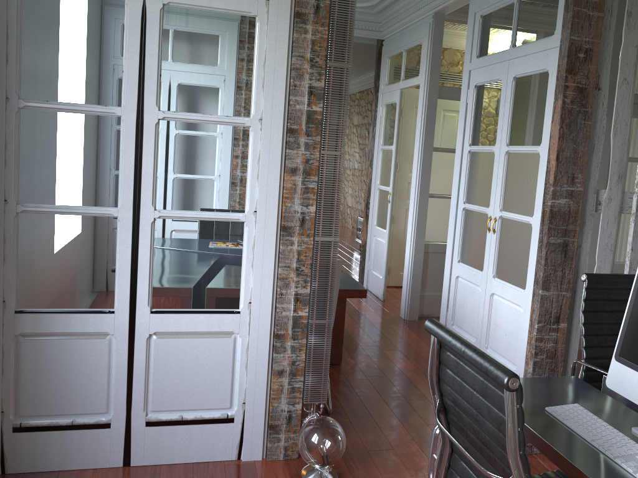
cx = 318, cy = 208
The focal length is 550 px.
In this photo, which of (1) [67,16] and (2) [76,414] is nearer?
(1) [67,16]

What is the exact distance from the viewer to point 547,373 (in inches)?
112

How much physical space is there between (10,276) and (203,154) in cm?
95

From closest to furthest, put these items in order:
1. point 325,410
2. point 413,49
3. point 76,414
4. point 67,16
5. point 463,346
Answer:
point 463,346
point 67,16
point 76,414
point 325,410
point 413,49

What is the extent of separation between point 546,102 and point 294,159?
167 cm

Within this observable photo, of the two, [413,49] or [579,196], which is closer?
[579,196]

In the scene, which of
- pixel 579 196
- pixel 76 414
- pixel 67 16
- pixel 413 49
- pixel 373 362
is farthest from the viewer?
pixel 413 49

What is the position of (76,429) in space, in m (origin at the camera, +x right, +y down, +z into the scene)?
(-1.07, 0.98, 2.44)

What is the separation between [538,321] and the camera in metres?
2.79

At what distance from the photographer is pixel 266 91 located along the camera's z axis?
2.46 meters

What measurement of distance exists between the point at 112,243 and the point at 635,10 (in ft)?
9.05

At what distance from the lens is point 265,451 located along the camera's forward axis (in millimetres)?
2657

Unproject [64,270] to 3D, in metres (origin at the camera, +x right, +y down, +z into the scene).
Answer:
(-1.09, 0.27, 2.37)

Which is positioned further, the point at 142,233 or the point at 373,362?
the point at 373,362

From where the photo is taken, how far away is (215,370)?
2567mm

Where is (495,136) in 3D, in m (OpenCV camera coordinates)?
(1.21, -0.49, 3.79)

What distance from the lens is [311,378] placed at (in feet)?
8.58

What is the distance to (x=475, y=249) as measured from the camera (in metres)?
3.98

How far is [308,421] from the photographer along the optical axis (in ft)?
8.19

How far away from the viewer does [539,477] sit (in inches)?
71.4

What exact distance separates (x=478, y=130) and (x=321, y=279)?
2051 mm

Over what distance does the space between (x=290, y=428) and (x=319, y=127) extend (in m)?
1.44

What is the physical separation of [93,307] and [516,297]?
245 cm
